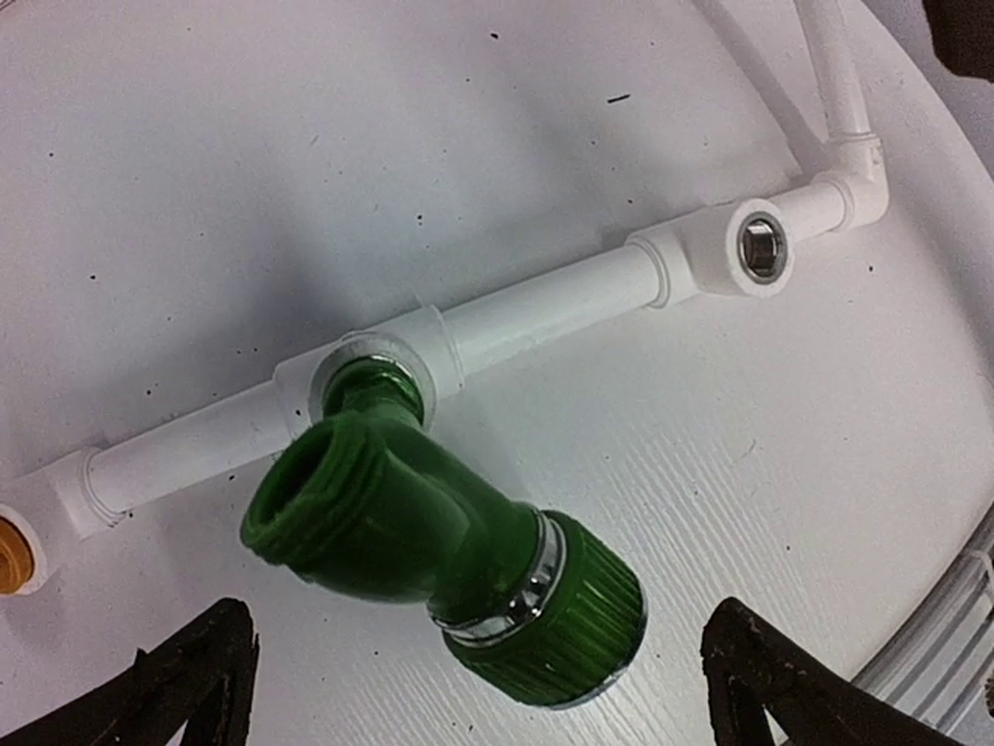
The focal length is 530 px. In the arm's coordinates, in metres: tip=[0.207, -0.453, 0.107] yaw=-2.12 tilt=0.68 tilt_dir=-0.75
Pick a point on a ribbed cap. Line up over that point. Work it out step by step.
Ribbed cap: at (567, 653)
Where the gripper would land: (485, 631)
Gap right in the image ≈ 0.013 m
Gap up in the image ≈ -0.002 m
Image right, in the arm's axes = (cos(yaw), sin(yaw)) = (cos(-2.12), sin(-2.12)) = (-0.522, -0.853)
Image up, in the arm's axes = (-sin(yaw), cos(yaw)) = (0.853, -0.522)
Move = gap right × image right + gap up × image up = 0.013 × (-0.522, -0.853) + (-0.002) × (0.853, -0.522) = (-0.008, -0.010) m
Goal = tip + move = (0.207, -0.453) + (-0.008, -0.010) = (0.199, -0.463) m
Distance to move = √((-0.008)² + (-0.010)²) = 0.013 m
Lined up to begin with (within 0.02 m)? 0.013 < 0.02, so yes
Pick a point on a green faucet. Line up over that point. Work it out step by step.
Green faucet: at (513, 575)
Where the gripper would land: (485, 631)
Gap right in the image ≈ 0.002 m
Gap up in the image ≈ 0.014 m
Image right, in the arm's axes = (cos(yaw), sin(yaw)) = (cos(-2.12), sin(-2.12)) = (-0.522, -0.853)
Image up, in the arm's axes = (-sin(yaw), cos(yaw)) = (0.853, -0.522)
Move = gap right × image right + gap up × image up = 0.002 × (-0.522, -0.853) + 0.014 × (0.853, -0.522) = (0.011, -0.009) m
Goal = tip + move = (0.207, -0.453) + (0.011, -0.009) = (0.218, -0.462) m
Distance to move = √(0.011² + (-0.009)²) = 0.014 m
Lined up to begin with (within 0.02 m)? 0.014 < 0.02, so yes
